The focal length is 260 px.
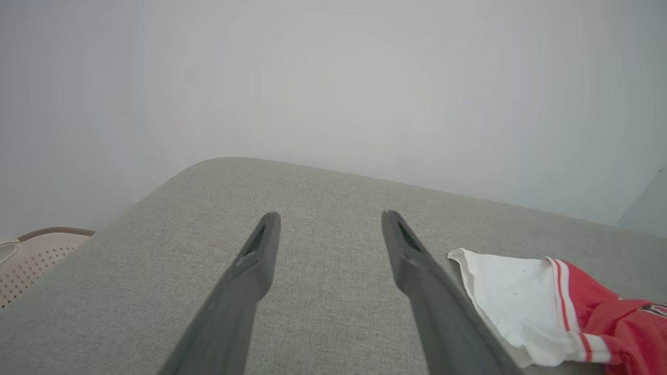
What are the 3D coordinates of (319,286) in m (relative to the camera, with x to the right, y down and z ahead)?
(-0.012, 0.100, 0.246)

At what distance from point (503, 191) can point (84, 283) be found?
76.4 centimetres

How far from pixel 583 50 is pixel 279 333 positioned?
682mm

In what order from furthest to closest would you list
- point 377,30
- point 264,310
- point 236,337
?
point 377,30 > point 264,310 > point 236,337

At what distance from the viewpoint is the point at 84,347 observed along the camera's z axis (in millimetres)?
185

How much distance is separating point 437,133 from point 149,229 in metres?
0.548

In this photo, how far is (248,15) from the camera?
1.575ft

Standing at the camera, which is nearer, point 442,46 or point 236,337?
point 236,337

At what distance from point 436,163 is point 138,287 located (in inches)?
22.88

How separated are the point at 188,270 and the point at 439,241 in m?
0.283

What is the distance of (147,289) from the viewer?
0.228 meters

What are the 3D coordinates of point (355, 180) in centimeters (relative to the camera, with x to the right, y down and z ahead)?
(3.9, -0.1, 43.9)

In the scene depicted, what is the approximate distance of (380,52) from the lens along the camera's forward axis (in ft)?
1.640

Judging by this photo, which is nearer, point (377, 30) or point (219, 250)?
point (219, 250)

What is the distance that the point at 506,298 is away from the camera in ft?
0.825

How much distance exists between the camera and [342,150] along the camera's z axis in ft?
1.981

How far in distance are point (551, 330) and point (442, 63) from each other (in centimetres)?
45.9

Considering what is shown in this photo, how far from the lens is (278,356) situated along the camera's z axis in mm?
193

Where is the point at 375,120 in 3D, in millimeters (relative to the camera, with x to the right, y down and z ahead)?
(95, -134, 565)

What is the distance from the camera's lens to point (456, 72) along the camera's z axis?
1.649ft

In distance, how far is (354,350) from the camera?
0.201 m

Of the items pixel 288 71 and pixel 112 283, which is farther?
pixel 288 71

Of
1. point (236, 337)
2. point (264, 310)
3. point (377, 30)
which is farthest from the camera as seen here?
point (377, 30)
